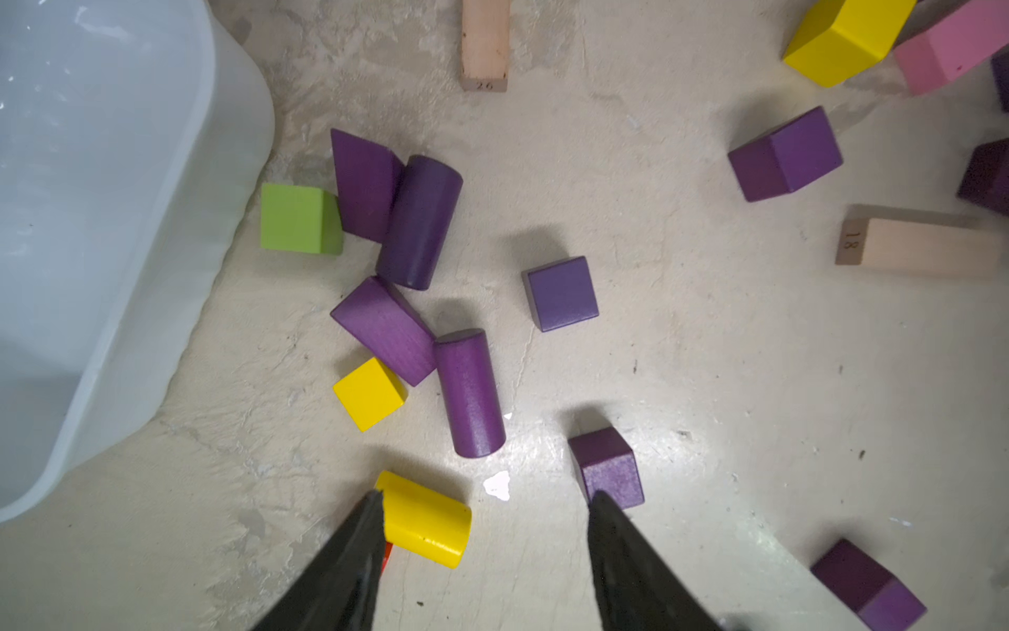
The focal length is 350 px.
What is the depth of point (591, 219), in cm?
20.3
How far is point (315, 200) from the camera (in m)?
0.17
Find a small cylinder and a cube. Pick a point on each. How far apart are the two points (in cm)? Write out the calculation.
Small cylinder: at (432, 182), depth ≈ 17.2 cm
Cube: at (558, 283), depth ≈ 17.6 cm
Gap across the image ≈ 7.7 cm
Depth gap = 17.6 - 17.2 = 0.4 cm
Total distance = sqrt(gap across the image^2 + depth gap^2) = sqrt(7.7^2 + 0.4^2) = 7.7 cm
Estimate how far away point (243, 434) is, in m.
0.21
